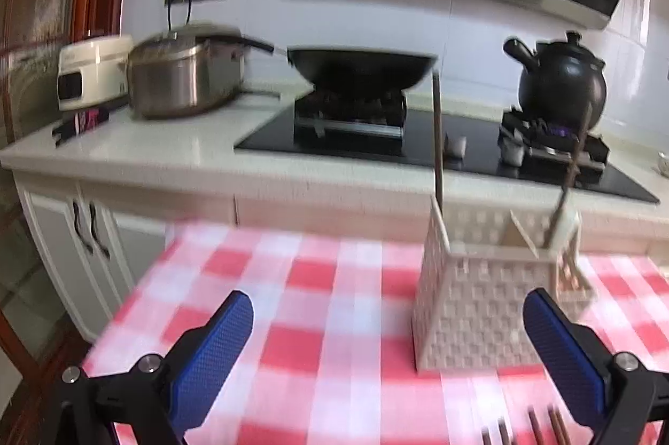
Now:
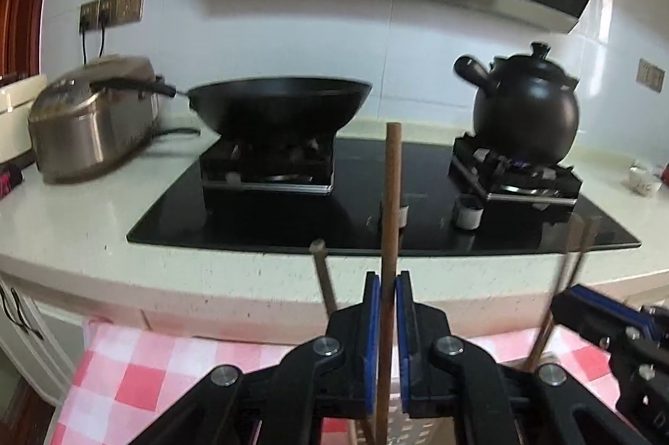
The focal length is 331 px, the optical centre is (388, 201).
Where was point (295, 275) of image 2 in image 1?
[383, 174]
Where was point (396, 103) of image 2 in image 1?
[453, 82]
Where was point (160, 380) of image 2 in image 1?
[247, 258]
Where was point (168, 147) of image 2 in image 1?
[253, 103]
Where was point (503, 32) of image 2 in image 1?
[547, 27]
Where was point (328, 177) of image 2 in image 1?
[401, 122]
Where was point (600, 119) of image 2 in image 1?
[637, 115]
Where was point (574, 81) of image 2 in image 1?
[602, 63]
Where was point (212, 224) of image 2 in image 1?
[308, 144]
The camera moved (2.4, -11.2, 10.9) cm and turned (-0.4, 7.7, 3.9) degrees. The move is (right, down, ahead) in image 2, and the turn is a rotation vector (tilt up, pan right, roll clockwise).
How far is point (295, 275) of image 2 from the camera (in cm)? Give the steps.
Match in image 1: (383, 174)
Lens distortion: small
Without the rotation = (383, 174) rotated by (0.4, -7.7, -3.9) degrees = (336, 173)
Disparity in y = 173 - 275 = -102 px
Pixels from centre = 173 - 201 = -28 px
Depth = (focal length · move down - pixels from centre · move ahead) / disparity = (331 · (-11.2) - (-28) · 10.9) / (-102) = (-3707.2 - (-305.2)) / (-102) = -3402 / (-102) = 33.4 cm
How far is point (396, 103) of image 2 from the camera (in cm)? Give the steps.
Match in image 1: (453, 82)
Lens distortion: too large to triangulate
Estimated depth ≈ 82.6 cm
